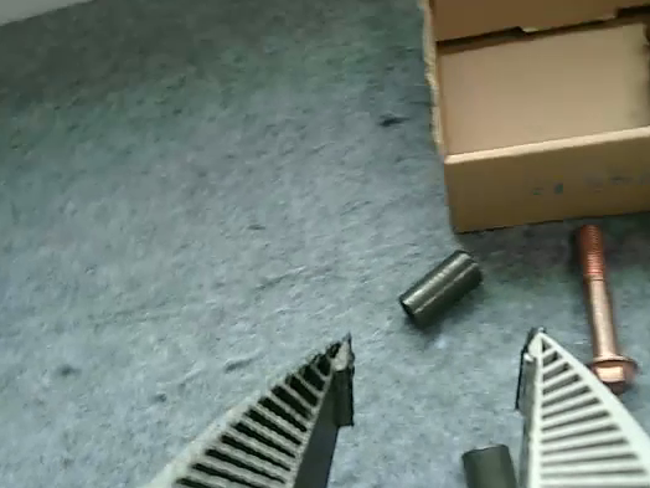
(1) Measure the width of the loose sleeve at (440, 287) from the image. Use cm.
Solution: 1.7
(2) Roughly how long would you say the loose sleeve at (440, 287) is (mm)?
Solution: 37
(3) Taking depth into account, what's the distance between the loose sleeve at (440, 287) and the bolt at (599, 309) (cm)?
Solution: 6.3
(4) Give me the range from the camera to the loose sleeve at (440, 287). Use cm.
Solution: 23.4
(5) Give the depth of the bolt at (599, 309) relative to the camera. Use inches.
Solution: 8.7
